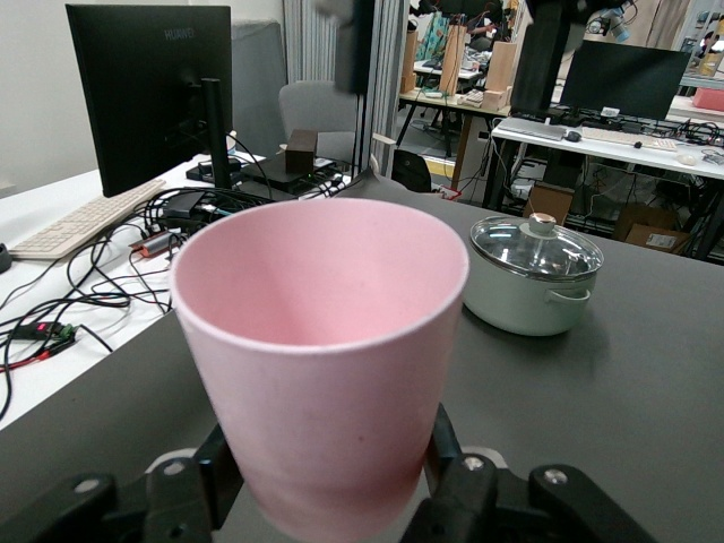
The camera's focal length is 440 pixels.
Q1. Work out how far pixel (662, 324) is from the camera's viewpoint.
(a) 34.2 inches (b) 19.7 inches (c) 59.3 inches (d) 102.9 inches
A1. a

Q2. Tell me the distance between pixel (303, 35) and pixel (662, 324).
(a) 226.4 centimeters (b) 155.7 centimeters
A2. a

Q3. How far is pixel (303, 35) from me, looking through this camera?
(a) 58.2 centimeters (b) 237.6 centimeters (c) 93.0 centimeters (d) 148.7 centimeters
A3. b

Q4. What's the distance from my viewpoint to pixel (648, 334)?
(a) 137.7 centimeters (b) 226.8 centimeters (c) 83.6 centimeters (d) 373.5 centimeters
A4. c

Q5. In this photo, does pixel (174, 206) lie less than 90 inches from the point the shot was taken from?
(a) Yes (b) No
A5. a

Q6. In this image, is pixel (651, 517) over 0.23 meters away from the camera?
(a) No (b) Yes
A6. b

